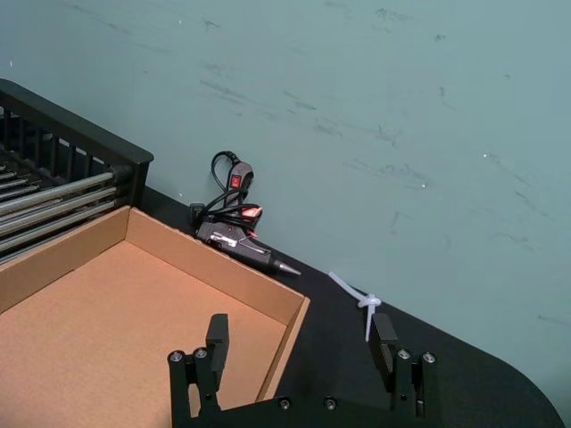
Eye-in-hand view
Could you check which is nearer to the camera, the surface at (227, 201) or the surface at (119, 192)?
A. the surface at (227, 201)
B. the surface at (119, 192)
B.
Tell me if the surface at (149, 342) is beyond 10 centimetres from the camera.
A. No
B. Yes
B.
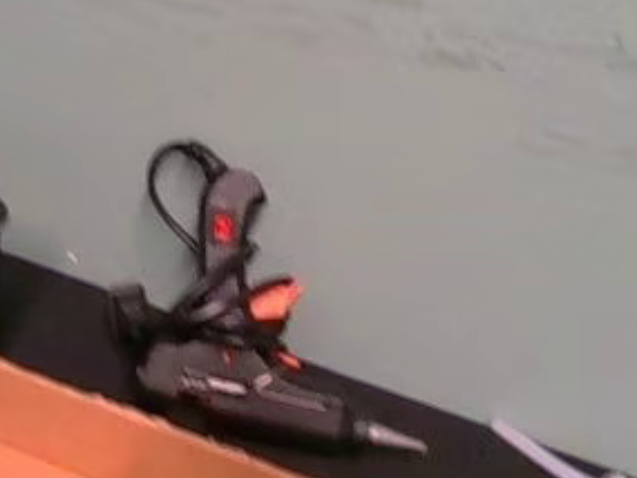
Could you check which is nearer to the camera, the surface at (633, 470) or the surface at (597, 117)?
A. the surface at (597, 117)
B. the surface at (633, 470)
A.
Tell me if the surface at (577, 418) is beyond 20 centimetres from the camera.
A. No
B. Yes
B.
